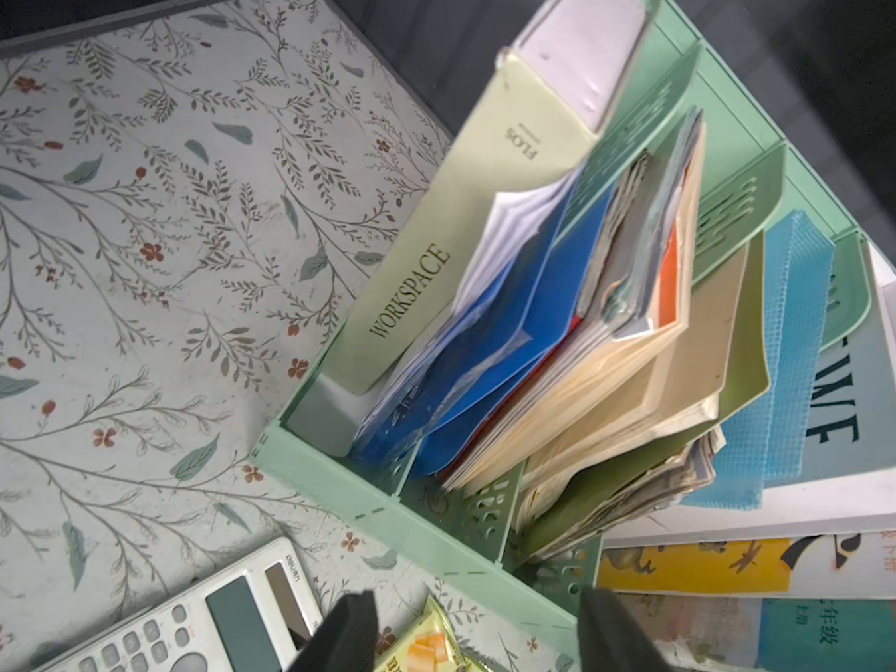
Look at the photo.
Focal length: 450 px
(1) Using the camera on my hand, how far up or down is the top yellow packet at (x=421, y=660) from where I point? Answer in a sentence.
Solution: In the gripper frame, the vertical correction needed to align with the top yellow packet at (x=421, y=660) is 231mm down.
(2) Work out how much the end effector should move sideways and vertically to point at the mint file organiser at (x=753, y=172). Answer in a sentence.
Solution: The alignment correction needed for the mint file organiser at (x=753, y=172) in the tool frame is 184mm to the right and 58mm up.
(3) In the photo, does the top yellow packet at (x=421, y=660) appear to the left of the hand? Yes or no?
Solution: yes
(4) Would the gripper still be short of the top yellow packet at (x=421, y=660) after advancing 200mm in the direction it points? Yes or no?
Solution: no
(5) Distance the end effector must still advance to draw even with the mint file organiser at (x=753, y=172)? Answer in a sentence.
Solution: Only counting the approach direction, the mint file organiser at (x=753, y=172) is forward of the fingertip plane by 247mm.
